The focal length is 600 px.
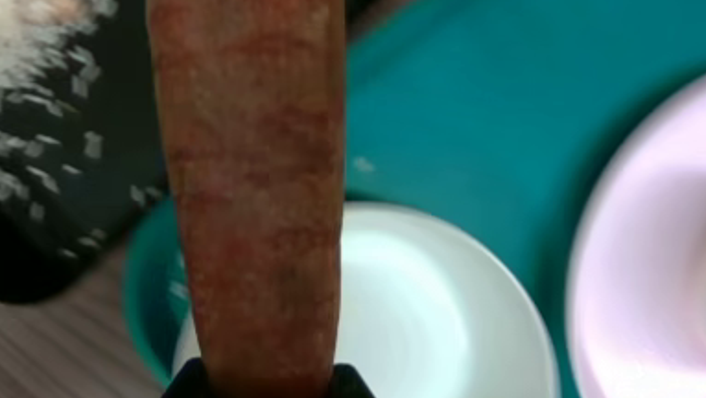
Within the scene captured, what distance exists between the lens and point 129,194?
0.225 meters

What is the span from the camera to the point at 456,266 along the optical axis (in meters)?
0.212

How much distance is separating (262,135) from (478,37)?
184 mm

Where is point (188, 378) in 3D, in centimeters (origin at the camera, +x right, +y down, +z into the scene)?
(-2.3, 2.5, 8.3)

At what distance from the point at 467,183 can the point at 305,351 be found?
169 millimetres

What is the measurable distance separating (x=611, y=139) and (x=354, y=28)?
109 mm

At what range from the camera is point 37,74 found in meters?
0.217

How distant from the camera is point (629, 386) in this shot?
0.249 metres

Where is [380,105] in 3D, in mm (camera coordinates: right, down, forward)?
(10, -36, 236)

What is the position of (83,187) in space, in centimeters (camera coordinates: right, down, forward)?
(-10.5, -0.5, 22.3)

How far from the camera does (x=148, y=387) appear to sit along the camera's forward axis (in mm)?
232

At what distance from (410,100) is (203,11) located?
0.172 m

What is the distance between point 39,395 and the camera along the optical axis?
227 millimetres

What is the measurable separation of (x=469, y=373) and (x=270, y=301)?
16.7 centimetres

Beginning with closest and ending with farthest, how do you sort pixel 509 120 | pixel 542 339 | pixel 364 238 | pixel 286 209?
pixel 286 209 → pixel 542 339 → pixel 364 238 → pixel 509 120

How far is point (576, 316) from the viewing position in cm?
23.8

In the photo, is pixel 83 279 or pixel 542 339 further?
pixel 83 279

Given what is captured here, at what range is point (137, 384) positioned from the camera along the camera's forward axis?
231 mm

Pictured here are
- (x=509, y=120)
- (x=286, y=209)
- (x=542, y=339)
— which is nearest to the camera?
(x=286, y=209)

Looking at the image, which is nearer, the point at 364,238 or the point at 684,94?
the point at 364,238

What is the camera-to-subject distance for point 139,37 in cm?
22.2

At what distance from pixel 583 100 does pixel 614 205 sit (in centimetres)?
4.2

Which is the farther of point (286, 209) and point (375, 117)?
point (375, 117)
